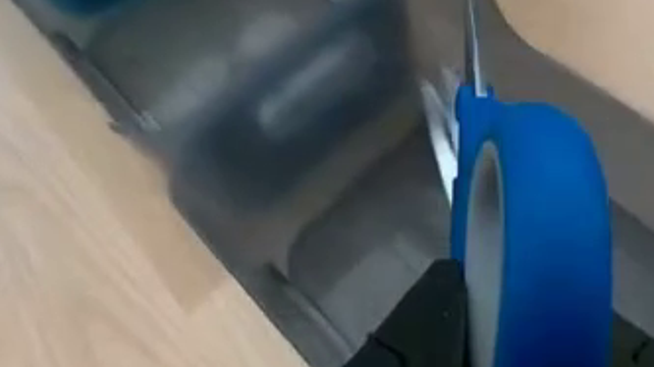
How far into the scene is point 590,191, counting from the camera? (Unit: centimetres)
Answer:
6.1
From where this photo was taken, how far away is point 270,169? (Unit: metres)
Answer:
0.280
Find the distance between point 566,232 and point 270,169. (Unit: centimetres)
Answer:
22.6
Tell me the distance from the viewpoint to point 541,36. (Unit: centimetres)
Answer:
30.8
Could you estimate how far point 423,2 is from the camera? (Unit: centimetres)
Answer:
25.3
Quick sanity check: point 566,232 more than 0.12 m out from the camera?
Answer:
nope
